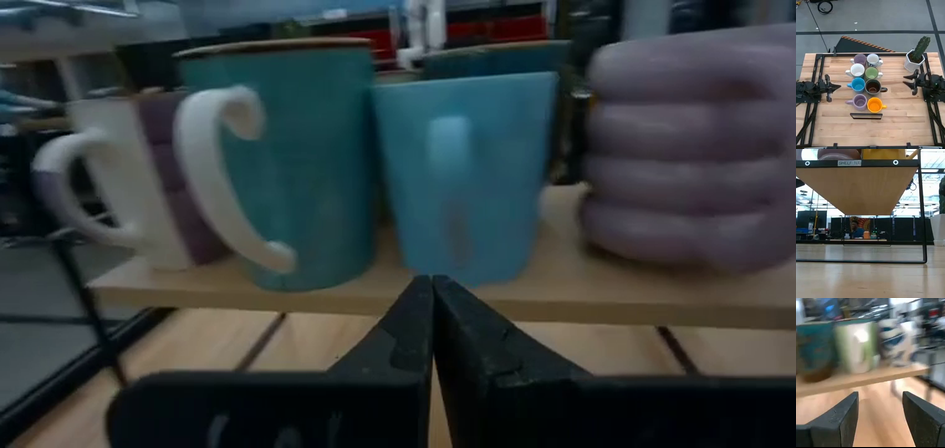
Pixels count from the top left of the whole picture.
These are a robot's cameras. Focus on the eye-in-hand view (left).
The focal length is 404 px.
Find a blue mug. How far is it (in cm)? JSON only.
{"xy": [467, 168], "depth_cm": 17.1}
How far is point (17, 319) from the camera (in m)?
2.029
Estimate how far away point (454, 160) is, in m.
0.164
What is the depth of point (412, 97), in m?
0.171
